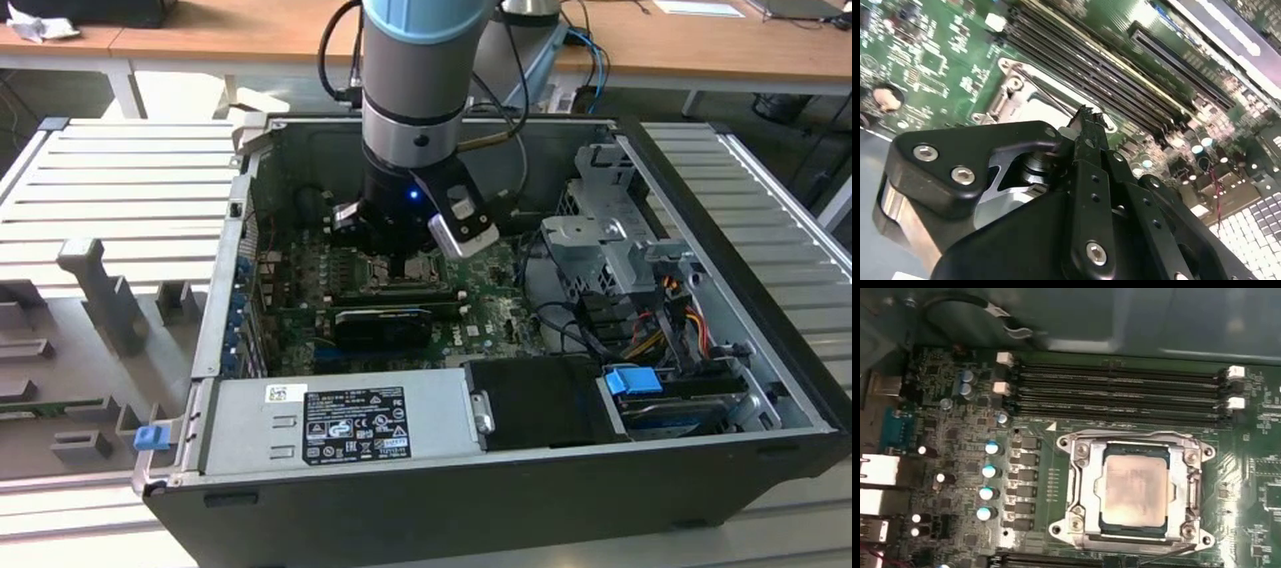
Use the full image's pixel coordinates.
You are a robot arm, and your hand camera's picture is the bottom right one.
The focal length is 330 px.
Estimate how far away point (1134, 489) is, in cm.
20.2
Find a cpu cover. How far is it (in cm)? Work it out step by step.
Position in the image: (1084, 491)
Edge pixels: (1067, 490), (1200, 493)
Size in the image = sqrt((1200 - 1067)^2 + (493 - 490)^2) = 133 px
Physical size ≈ 8.3 cm
Distance from the camera = focal length * physical size / size in the image = 330 * 8.3 / 133 = 20.6 cm
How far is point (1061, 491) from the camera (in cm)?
21.0
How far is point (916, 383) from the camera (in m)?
0.220
